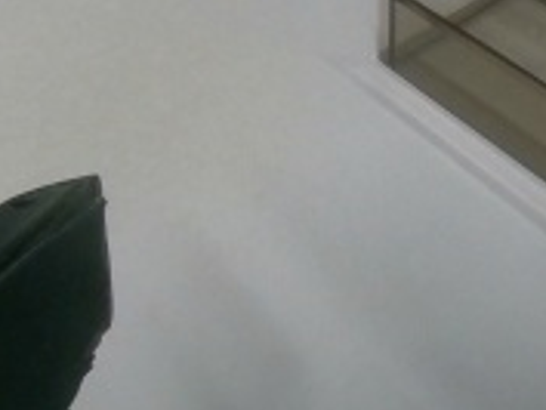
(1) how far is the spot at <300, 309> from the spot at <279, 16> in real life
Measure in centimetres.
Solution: 11.6 cm.
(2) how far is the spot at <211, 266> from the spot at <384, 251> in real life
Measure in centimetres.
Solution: 4.3 cm.
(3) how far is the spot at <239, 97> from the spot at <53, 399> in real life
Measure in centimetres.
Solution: 14.3 cm.
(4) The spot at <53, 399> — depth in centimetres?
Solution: 7.7 cm.
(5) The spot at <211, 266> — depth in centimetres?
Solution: 17.1 cm.
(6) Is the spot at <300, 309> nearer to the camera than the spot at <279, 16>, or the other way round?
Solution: The spot at <300, 309>.
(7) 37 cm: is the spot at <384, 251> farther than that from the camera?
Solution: No.
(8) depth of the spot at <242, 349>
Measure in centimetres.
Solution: 15.6 cm.
